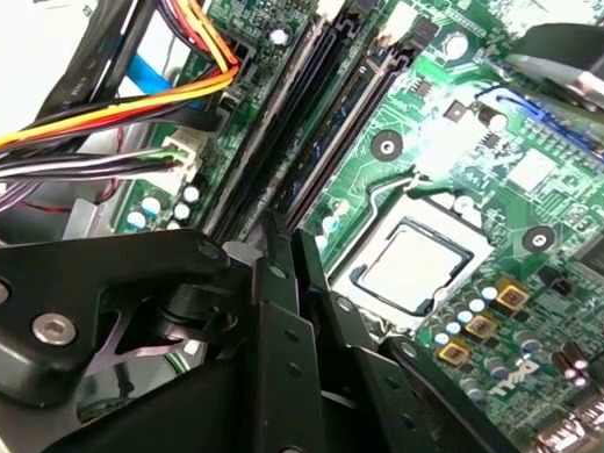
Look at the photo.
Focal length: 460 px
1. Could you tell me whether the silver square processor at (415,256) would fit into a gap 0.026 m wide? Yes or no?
No.
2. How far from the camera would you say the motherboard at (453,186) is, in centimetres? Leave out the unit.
17.8
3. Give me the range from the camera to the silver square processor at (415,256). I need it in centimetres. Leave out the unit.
18.9
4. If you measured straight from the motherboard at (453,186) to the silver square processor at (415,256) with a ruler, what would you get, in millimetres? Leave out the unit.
31
